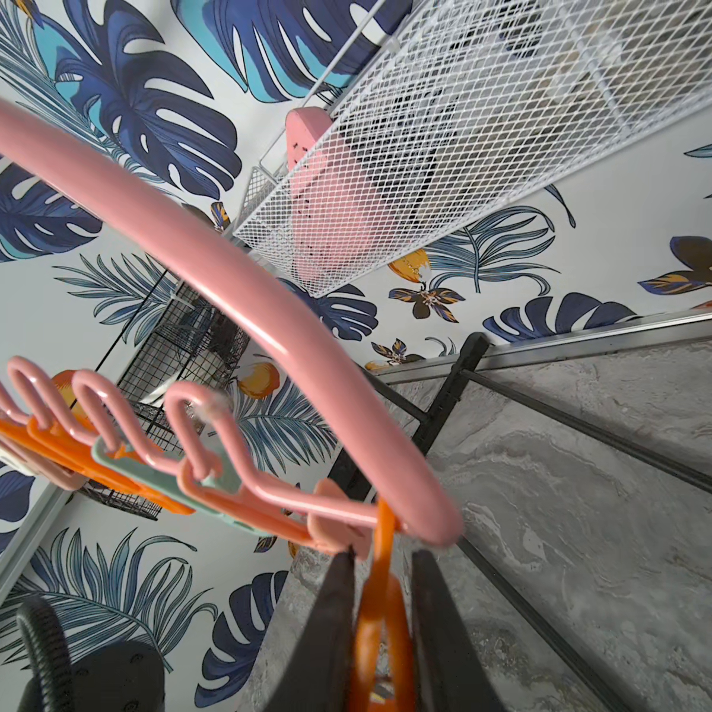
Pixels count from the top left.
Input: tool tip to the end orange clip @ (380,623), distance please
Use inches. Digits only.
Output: 0.9
